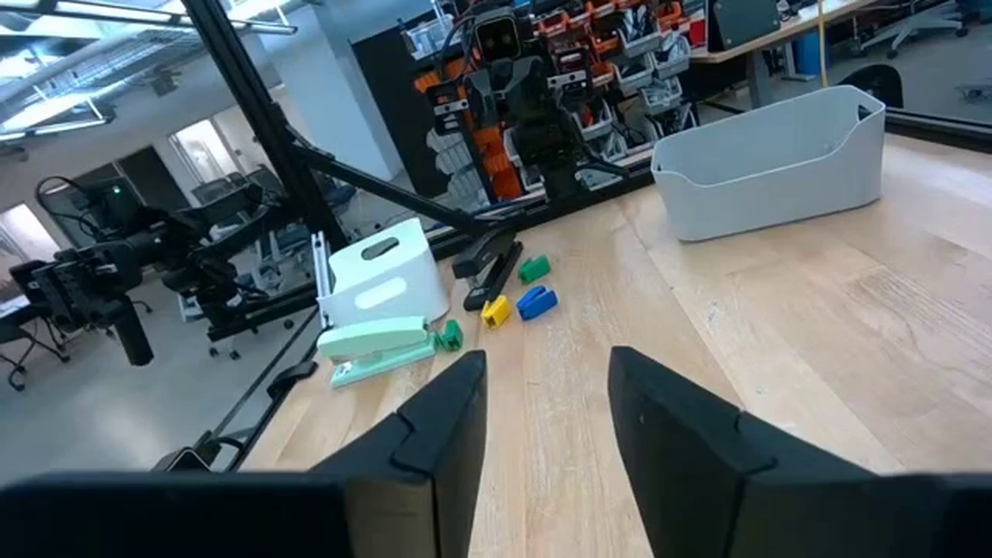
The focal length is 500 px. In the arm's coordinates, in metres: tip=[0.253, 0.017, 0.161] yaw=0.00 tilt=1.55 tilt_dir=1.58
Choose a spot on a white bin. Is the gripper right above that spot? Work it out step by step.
White bin: pixel (769, 188)
Where the gripper would land: below the image
Gap right in the image ≈ 0.205 m
Gap up in the image ≈ 0.359 m
Image right, in the arm's axes = (cos(yaw), sin(yaw)) = (cos(0.00), sin(0.00)) = (1.000, 0.000)
Image up, in the arm's axes = (-sin(yaw), cos(yaw)) = (0.000, 1.000)
Move = gap right × image right + gap up × image up = 0.205 × (1.000, 0.000) + 0.359 × (0.000, 1.000) = (0.205, 0.359) m
Goal = tip + move = (0.253, 0.017) + (0.205, 0.359) = (0.458, 0.376) m
Length of the move = √(0.205² + 0.359²) = 0.413 m
Lined up (within 0.02 m)? 0.413 ≥ 0.02, so no
